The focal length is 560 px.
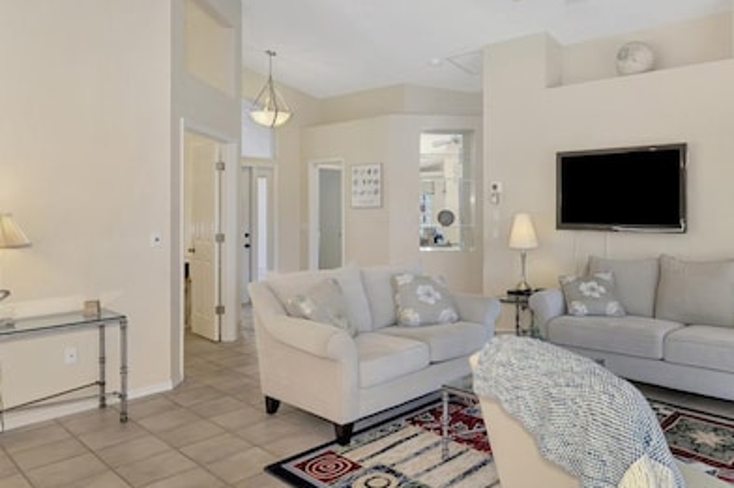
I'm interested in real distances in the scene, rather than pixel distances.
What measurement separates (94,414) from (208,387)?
0.75 m

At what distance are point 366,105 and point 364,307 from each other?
4.70 meters

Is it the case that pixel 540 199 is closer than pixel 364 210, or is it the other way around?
pixel 540 199

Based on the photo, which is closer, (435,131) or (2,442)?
(2,442)

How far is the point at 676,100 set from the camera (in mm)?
4311

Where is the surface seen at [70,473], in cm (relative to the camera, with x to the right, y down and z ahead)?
(-149, 117, 325)

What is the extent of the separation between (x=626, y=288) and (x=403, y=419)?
6.92 feet

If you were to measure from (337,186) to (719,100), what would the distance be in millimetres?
6115

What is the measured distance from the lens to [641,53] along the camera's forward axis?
15.0 feet

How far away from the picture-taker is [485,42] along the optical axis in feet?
18.5

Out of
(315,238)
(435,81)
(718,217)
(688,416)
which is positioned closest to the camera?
(688,416)

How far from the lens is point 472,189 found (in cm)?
735

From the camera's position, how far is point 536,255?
5.48 m

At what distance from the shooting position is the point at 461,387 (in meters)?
3.00

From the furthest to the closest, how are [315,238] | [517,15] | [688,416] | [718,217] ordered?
1. [315,238]
2. [517,15]
3. [718,217]
4. [688,416]

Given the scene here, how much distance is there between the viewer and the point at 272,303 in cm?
378

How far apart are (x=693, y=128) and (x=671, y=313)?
5.09ft

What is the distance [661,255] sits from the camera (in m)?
4.41

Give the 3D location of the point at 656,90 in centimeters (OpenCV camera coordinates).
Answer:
(250, -133, 443)

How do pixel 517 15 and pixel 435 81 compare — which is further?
pixel 435 81

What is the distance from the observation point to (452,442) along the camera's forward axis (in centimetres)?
329

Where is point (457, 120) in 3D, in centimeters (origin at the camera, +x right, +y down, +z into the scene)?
(125, -169, 738)

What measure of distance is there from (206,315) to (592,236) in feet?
13.1
